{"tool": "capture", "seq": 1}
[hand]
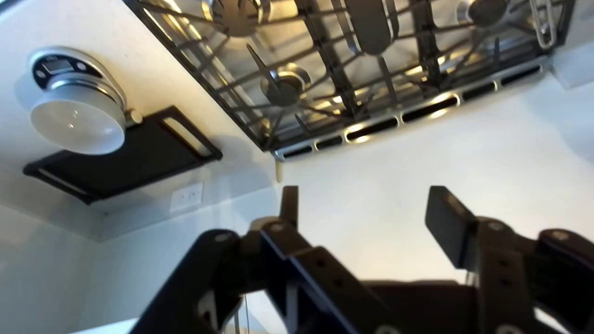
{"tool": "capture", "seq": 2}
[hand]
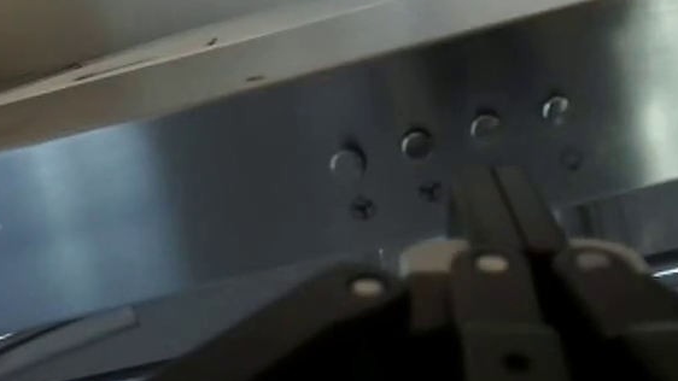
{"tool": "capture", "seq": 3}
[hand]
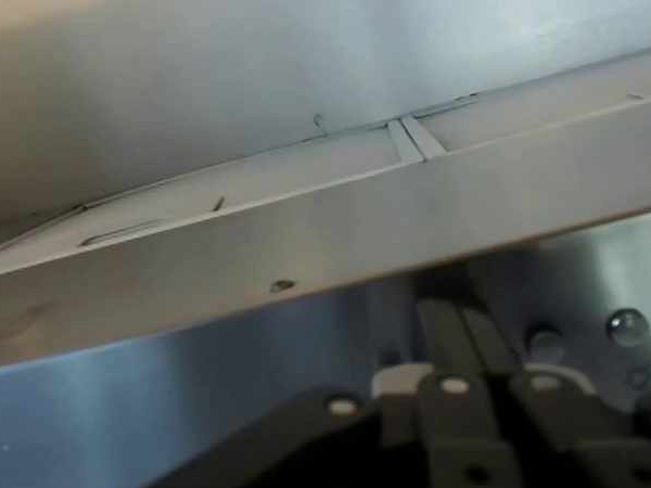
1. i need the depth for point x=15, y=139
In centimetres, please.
65.5 centimeters
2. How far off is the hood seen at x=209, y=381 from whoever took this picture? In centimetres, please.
18.3 centimeters
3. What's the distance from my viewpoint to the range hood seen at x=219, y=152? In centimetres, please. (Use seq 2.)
22.3 centimeters
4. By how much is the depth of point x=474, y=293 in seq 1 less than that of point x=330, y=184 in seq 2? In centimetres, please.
13.2 centimeters
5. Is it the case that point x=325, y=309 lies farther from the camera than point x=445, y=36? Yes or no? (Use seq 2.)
no
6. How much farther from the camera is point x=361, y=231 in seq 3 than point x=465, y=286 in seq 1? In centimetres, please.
12.7 centimeters
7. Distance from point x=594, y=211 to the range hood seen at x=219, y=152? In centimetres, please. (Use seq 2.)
9.9 centimeters
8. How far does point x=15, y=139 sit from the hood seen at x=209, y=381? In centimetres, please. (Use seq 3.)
53.9 centimeters
